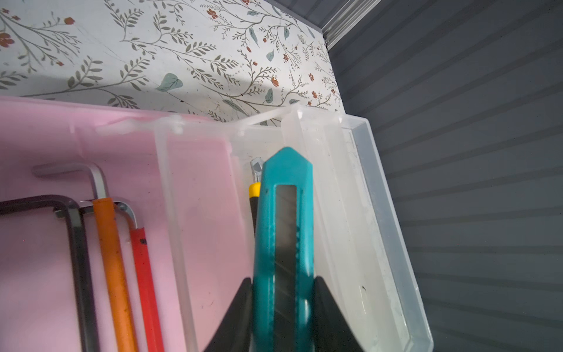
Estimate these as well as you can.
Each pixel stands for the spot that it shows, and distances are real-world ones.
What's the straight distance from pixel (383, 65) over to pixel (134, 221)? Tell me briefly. Just about 561 millimeters.
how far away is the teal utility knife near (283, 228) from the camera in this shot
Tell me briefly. Its depth is about 86 millimeters.
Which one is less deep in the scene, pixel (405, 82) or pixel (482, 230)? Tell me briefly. Pixel (482, 230) is nearer the lens.
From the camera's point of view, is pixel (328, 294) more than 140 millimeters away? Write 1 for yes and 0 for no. 0
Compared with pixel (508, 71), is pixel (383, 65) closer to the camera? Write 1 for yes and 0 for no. 0
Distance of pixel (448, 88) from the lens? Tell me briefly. Its depth is about 391 millimeters.
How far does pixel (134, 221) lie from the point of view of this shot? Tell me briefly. I'd say 167 millimeters.
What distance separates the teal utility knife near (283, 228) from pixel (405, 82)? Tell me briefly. That's roughly 505 millimeters.
